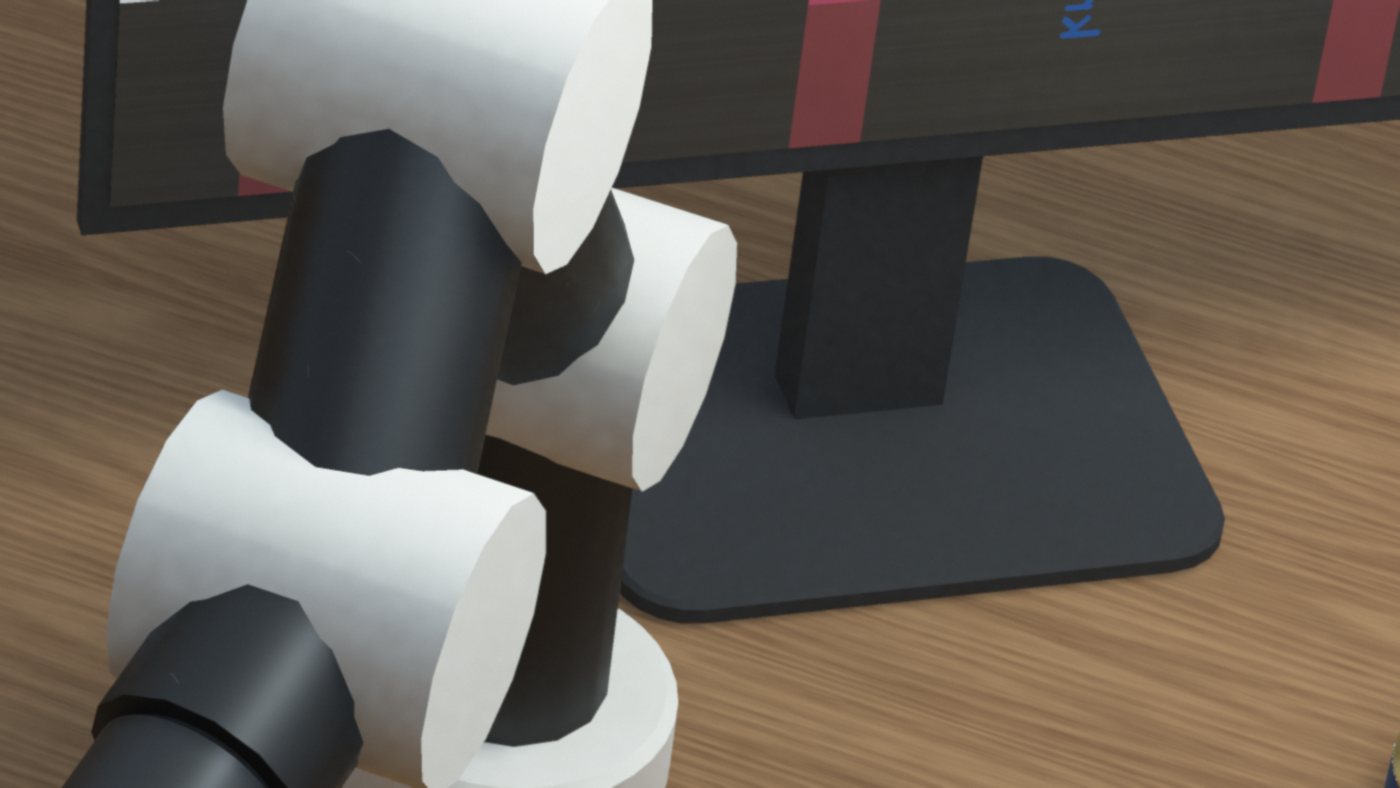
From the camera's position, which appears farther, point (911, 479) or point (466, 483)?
point (911, 479)

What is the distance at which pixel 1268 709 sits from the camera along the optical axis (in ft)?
6.640

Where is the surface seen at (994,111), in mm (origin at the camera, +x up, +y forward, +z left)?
(95, 2023, -99)

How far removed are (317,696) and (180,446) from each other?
0.263 feet

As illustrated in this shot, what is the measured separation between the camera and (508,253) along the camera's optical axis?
1.638 m

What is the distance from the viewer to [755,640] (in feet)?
6.644

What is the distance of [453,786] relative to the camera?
1.906m

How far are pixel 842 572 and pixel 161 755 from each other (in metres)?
0.516

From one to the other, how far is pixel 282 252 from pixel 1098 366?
561 mm

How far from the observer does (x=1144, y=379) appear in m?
2.140

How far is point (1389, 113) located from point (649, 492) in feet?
0.943

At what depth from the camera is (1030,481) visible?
2.089 meters

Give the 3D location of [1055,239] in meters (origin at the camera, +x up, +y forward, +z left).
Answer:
(0.057, 2.215, -0.131)

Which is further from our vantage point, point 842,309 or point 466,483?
point 842,309

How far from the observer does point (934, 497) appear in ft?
6.815

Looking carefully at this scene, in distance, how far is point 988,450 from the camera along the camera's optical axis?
2100mm

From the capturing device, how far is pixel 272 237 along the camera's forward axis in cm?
216.9

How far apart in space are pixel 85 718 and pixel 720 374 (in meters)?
0.284

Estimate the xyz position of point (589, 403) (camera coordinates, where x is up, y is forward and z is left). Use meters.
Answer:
(-0.003, 1.808, 0.033)

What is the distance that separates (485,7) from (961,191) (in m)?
0.458
